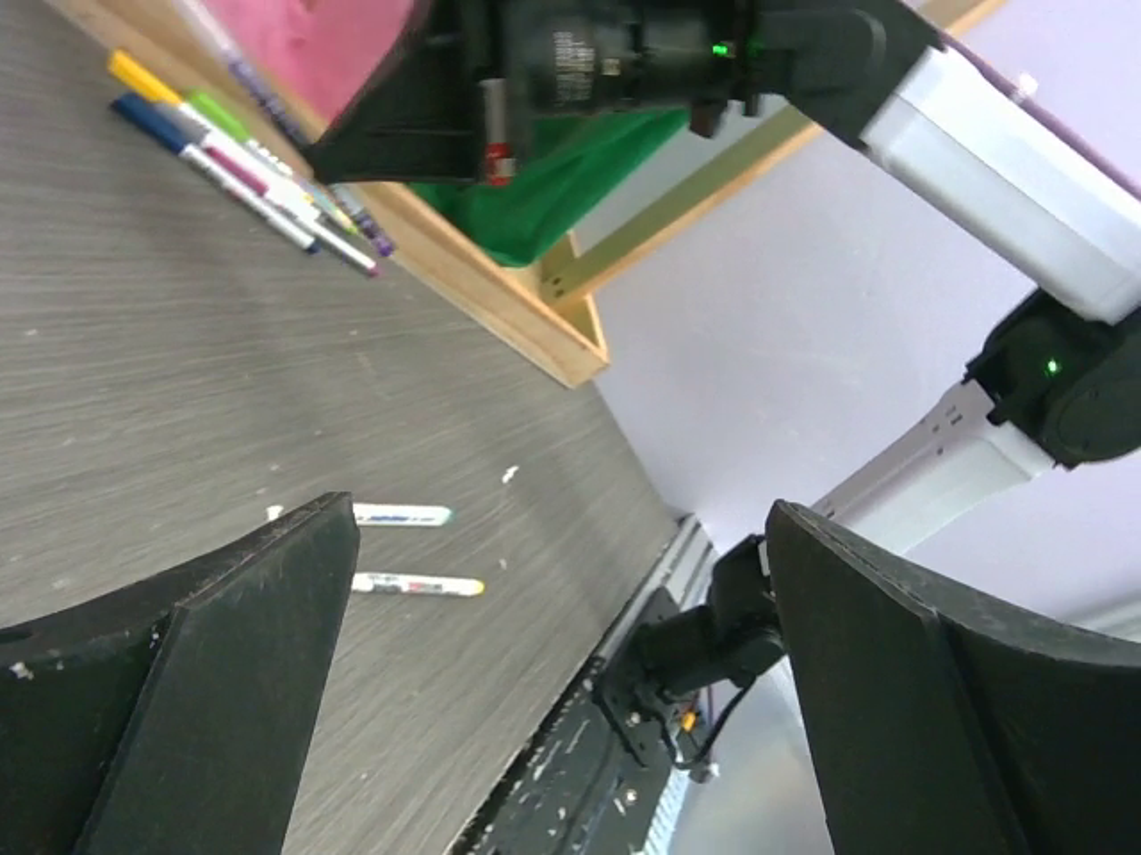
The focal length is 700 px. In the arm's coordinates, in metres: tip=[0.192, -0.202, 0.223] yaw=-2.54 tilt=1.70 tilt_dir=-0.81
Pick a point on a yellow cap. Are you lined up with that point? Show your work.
Yellow cap: pixel (125, 70)
Going straight down, the gripper lands at: (67, 790)
Gap right in the image ≈ -0.178 m (measured in the arm's xy plane; from this camera angle, the point appears right of the landing spot)
Gap up in the image ≈ 0.354 m
Image right, in the arm's axes = (cos(yaw), sin(yaw)) = (cos(-2.54), sin(-2.54)) = (-0.824, -0.566)
Image up, in the arm's axes = (-sin(yaw), cos(yaw)) = (0.566, -0.824)
Move = gap right × image right + gap up × image up = -0.178 × (-0.824, -0.566) + 0.354 × (0.566, -0.824) = (0.347, -0.191) m
New position = tip + move = (0.192, -0.202) + (0.347, -0.191) = (0.539, -0.393) m
Distance to move = √(0.347² + (-0.191)²) = 0.396 m
Lined up (within 0.02 m)? 0.396 ≥ 0.02, so no
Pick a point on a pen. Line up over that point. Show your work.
Pen: pixel (132, 105)
Going straight down, the gripper lands at: (67, 790)
Gap right in the image ≈ -0.159 m (measured in the arm's xy plane; from this camera angle, the point appears right of the landing spot)
Gap up in the image ≈ 0.328 m
Image right, in the arm's axes = (cos(yaw), sin(yaw)) = (cos(-2.54), sin(-2.54)) = (-0.824, -0.566)
Image up, in the arm's axes = (-sin(yaw), cos(yaw)) = (0.566, -0.824)
Move = gap right × image right + gap up × image up = -0.159 × (-0.824, -0.566) + 0.328 × (0.566, -0.824) = (0.317, -0.180) m
New position = tip + move = (0.192, -0.202) + (0.317, -0.180) = (0.509, -0.382) m
Distance to move = √(0.317² + (-0.180)²) = 0.365 m
Lined up before moving (within 0.02 m)? 0.365 ≥ 0.02, so no
